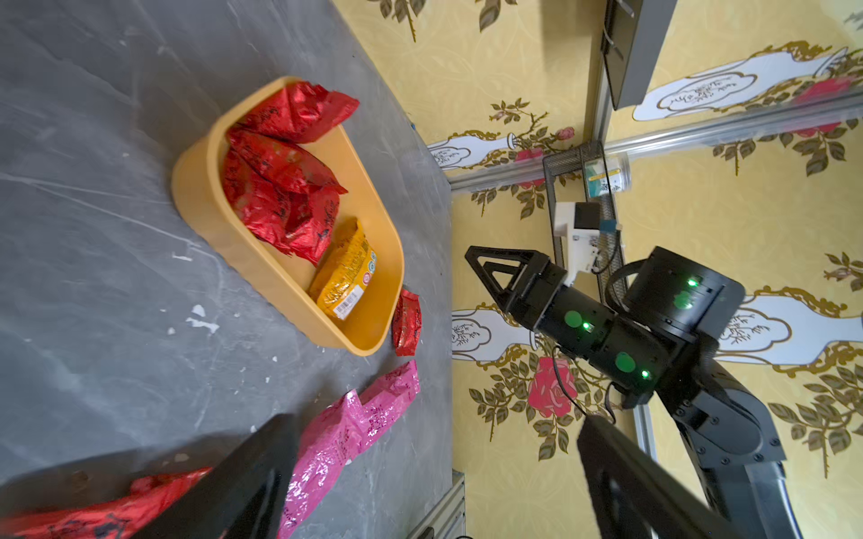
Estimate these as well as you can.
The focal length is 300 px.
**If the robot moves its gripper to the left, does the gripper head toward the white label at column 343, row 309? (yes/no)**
Yes.

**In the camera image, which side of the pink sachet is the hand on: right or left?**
right

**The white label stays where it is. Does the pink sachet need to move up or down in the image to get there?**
up

